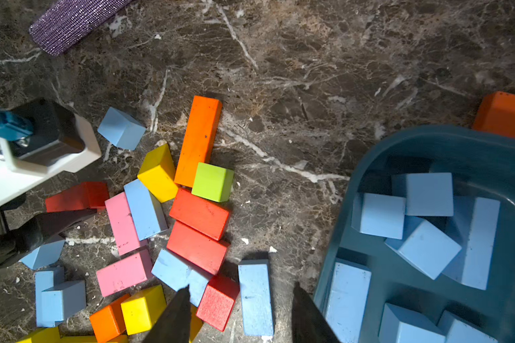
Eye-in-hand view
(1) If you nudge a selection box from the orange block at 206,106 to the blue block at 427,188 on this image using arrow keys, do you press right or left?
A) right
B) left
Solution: A
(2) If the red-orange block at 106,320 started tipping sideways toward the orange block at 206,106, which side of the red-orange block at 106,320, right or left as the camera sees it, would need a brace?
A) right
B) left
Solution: A
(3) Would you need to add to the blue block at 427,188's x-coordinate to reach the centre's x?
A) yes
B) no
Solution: B
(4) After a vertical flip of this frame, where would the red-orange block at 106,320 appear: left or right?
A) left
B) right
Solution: A
